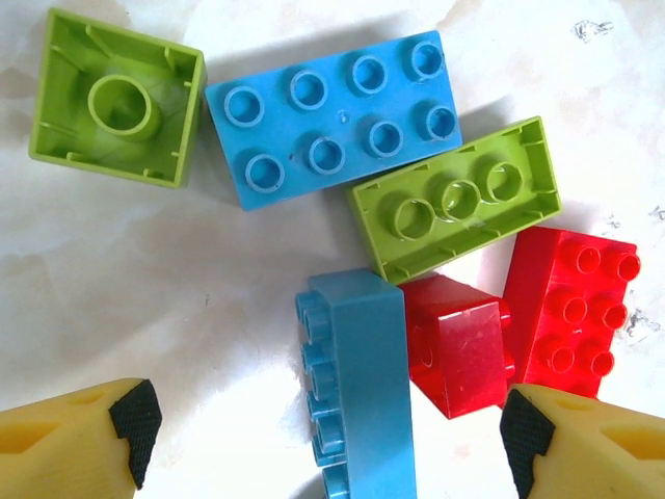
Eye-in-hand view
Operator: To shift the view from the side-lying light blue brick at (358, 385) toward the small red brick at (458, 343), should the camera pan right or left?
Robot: Right.
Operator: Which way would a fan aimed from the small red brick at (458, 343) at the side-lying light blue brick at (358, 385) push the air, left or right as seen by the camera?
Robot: Left.
